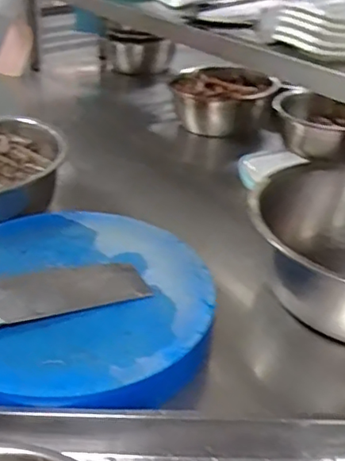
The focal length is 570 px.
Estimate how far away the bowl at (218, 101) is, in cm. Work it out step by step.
Edge pixels: (168, 86), (280, 86)
True size ≈ 29.8 cm
Size in pixels = 280 - 168 = 112 px
Depth = focal length × true size / size in pixels = 570 × 29.8 / 112 = 151.7 cm
